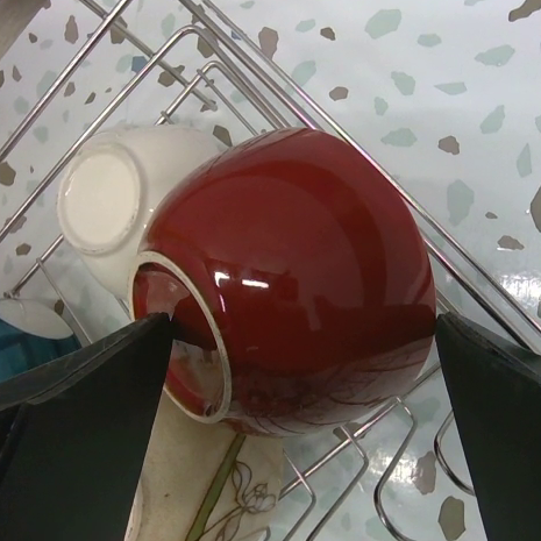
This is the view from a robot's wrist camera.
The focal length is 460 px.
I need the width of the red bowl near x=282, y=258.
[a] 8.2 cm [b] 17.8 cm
a
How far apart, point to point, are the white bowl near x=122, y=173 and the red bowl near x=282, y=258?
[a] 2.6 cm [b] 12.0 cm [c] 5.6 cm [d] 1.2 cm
b
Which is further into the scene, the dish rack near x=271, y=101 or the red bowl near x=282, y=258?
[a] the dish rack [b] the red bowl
a
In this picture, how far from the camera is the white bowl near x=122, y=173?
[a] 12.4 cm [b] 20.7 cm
b
